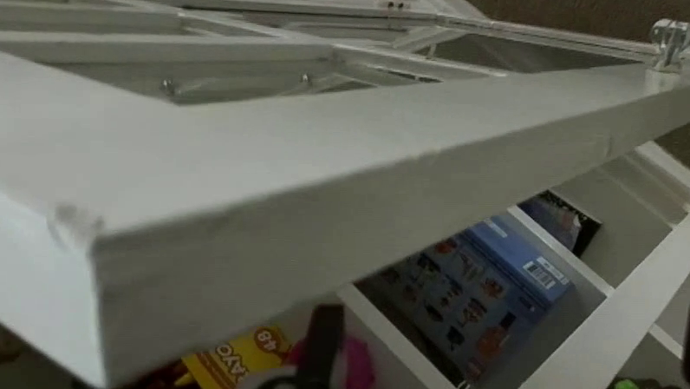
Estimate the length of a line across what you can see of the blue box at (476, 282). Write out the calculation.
True span ≈ 15.6 cm
Endpoints: (424, 334), (524, 236)
Span in pixels = √((524 − 424)² + (334 − 236)²) = 140 px
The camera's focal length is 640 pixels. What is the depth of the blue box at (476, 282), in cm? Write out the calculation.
Depth = focal length × true span ÷ span in pixels = 640 × 15.6 ÷ 140 = 71.3 cm
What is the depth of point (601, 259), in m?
0.948
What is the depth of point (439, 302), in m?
0.689
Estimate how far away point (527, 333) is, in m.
0.629
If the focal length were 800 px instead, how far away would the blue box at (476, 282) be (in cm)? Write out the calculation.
Depth = focal length × true span ÷ span in pixels = 800 × 15.6 ÷ 140 = 89.1 cm
